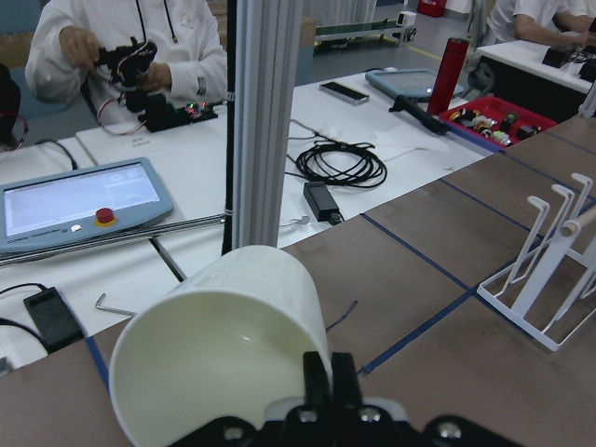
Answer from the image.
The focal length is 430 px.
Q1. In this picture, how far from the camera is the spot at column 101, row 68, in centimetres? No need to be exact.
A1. 117 cm

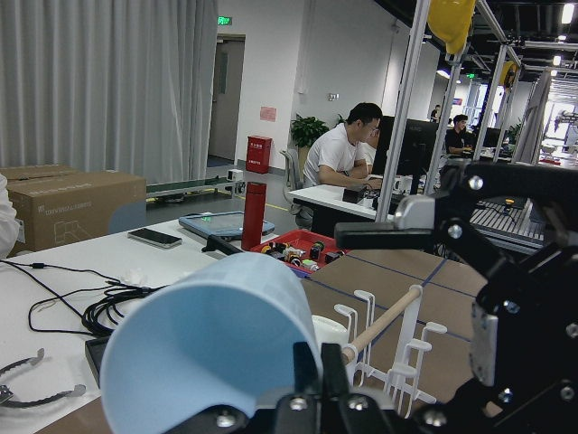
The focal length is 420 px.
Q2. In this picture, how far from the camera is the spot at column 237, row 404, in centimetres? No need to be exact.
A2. 18 cm

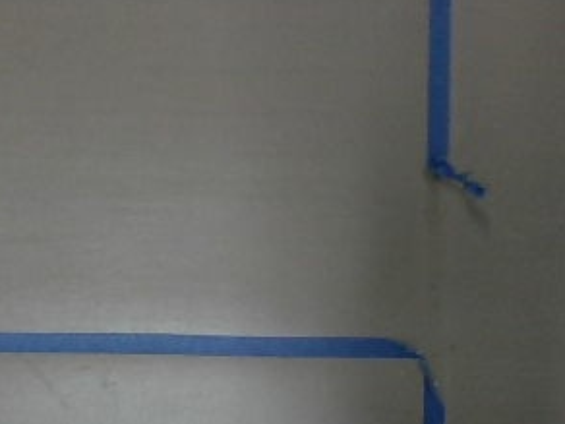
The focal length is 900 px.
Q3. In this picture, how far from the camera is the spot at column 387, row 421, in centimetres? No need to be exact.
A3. 42 cm

